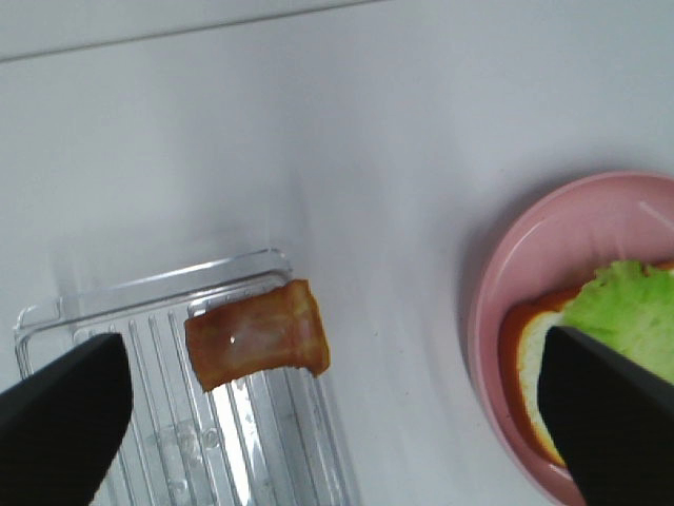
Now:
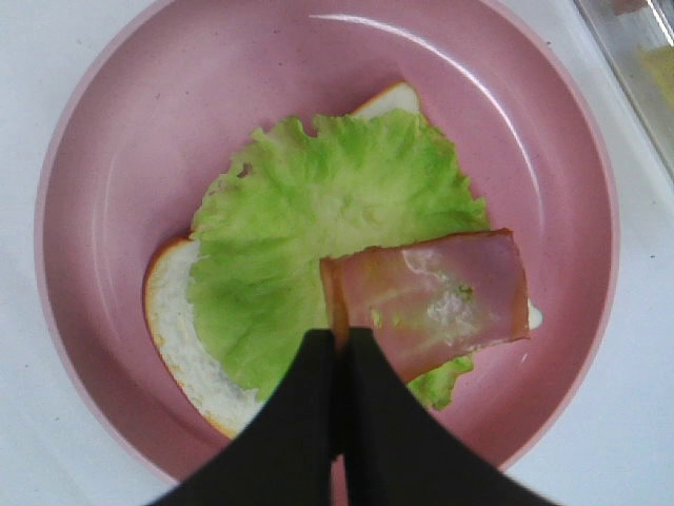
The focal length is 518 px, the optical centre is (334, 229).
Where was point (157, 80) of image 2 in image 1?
[550, 211]
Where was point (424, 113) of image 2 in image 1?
out of view
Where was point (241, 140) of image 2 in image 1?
[578, 260]
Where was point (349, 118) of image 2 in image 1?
[664, 272]
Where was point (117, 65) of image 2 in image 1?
[547, 199]
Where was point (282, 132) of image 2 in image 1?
[625, 267]
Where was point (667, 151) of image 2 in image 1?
out of view
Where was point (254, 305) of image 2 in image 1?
hidden
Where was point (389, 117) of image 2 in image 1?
out of view
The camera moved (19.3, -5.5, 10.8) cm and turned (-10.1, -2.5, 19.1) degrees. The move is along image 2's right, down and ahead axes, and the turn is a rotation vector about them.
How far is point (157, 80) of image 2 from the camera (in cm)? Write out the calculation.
In image 1: (550, 211)
Lens distortion: small
Corrected for the turn = (550, 211) rotated by (10.1, 2.5, -19.1) degrees = (550, 40)
Disparity in x = 550 - 157 = 393 px
Pixels from centre = 550 - 334 = 216 px
Depth = (focal length × move right - pixels from centre × move ahead) / disparity = (518 × 19.3 - 216 × 10.8) / 393 = (9997.4 - 2332.8) / 393 = 7664.6 / 393 = 19.5 cm
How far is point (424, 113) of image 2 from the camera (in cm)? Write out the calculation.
In image 1: out of view, so can't triangulate
Depth by eye ≈ 20.8 cm
